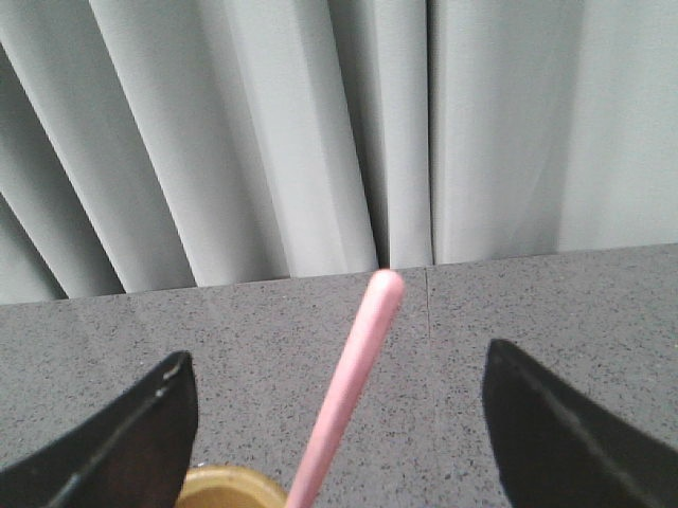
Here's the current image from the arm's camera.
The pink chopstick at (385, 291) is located 2.4 centimetres from the end effector's fingertips.
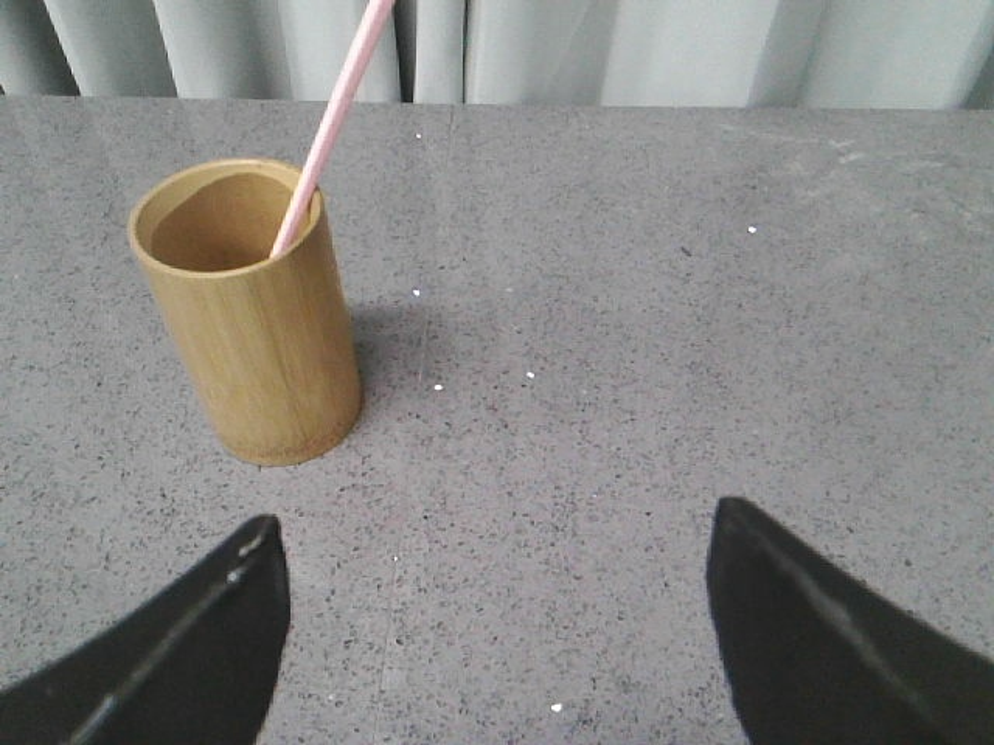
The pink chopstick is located 24.4 centimetres from the end effector's fingertips.
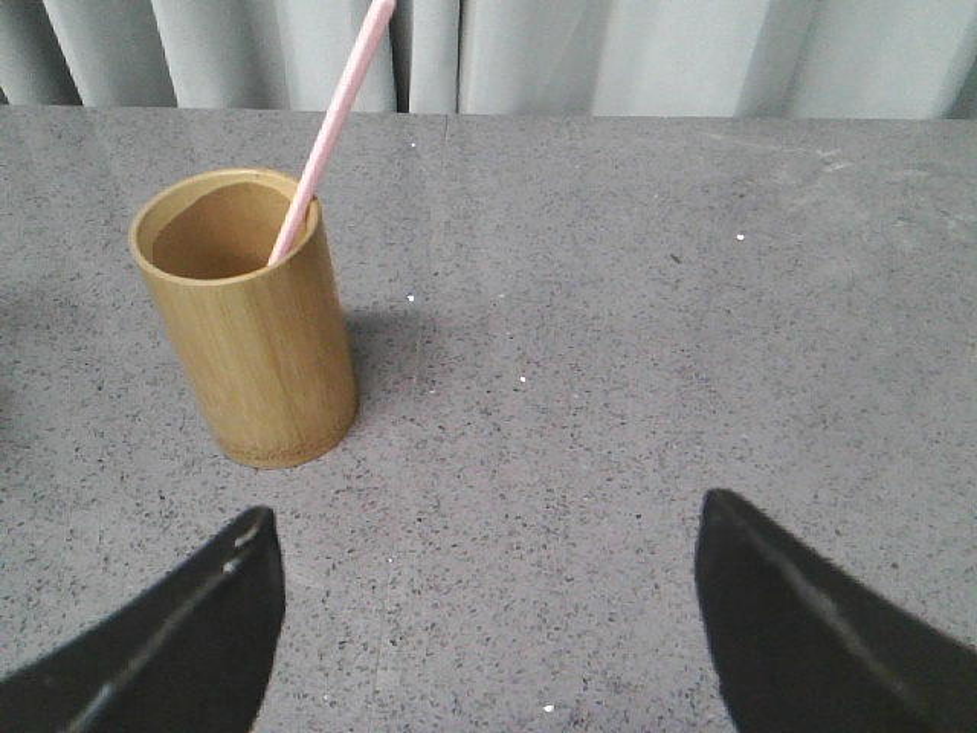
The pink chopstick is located 24.1 centimetres from the end effector's fingertips.
